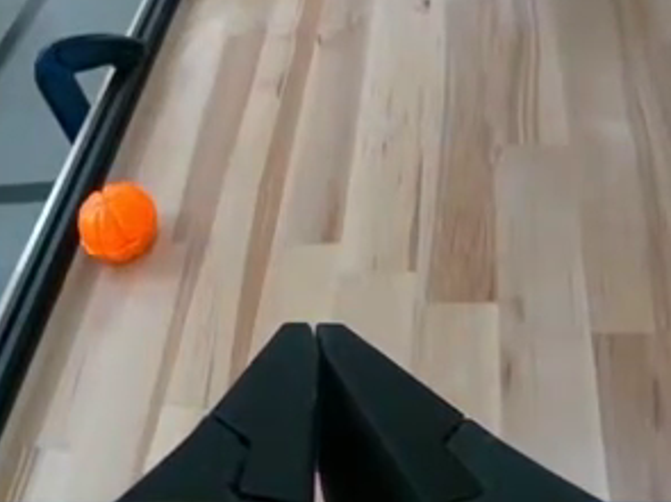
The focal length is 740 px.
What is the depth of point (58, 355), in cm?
45.4
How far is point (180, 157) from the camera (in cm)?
54.1
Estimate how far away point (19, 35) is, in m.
2.489
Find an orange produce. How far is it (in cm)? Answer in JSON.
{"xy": [119, 207], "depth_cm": 46.9}
